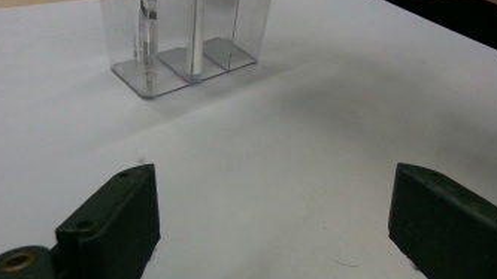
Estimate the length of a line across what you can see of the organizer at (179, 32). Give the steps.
Physical size ≈ 13.3 cm
Edge pixels: (106, 40), (261, 40)
Size in the image = 261 - 106 = 155 px
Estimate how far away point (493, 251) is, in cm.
6.6
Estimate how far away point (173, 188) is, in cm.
19.2
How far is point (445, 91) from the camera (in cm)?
34.2
